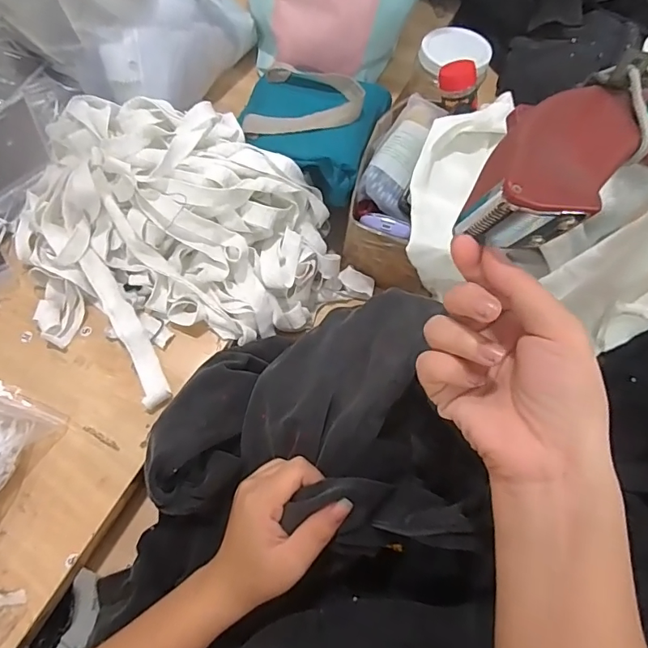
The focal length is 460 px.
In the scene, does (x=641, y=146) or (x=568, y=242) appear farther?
(x=568, y=242)

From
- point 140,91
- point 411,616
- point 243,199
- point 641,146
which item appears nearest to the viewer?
point 641,146

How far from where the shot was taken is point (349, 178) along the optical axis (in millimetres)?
502

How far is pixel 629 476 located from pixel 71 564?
0.512m

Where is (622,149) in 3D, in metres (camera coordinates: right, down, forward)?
(0.161, -0.096, 0.256)

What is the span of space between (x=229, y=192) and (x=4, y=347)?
28.4cm

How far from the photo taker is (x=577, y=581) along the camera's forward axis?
0.779 ft

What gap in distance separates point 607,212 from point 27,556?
0.625m

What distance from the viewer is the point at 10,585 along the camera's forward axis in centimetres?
38.5

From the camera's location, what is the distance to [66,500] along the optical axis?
0.413 metres

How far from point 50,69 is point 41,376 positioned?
426 millimetres

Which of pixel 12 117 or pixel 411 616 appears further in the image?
pixel 12 117

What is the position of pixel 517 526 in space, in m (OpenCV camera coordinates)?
(0.094, 0.097, 0.245)

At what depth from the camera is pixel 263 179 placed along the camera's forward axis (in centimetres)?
47.0

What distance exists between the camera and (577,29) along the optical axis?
2.292 feet

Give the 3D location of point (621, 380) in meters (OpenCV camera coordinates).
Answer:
(0.302, 0.054, 0.507)

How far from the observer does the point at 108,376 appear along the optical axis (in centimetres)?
46.4

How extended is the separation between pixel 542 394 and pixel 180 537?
316mm

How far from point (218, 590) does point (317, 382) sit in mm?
171

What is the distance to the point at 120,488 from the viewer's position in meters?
0.418

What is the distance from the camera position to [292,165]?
0.477m

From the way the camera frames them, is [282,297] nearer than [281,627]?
No

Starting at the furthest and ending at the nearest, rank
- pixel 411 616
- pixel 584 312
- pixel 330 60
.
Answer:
1. pixel 330 60
2. pixel 584 312
3. pixel 411 616
